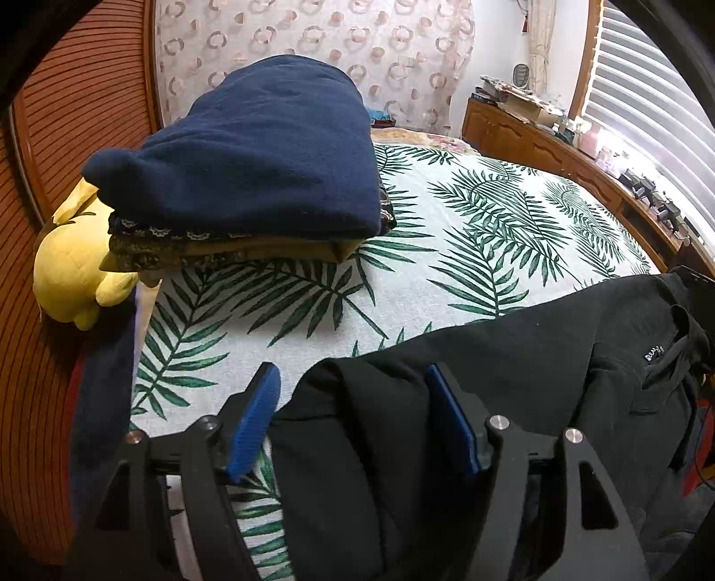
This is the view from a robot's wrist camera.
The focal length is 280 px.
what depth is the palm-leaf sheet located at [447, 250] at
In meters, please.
That's 0.200m.

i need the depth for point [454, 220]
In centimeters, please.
Point [454, 220] sits about 22.7cm away.

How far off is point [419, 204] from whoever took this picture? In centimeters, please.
I'd say 23.8cm.

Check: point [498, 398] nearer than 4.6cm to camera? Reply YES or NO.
NO

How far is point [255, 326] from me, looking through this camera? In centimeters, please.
Maybe 14.1cm.

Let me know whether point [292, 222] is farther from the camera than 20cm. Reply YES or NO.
NO

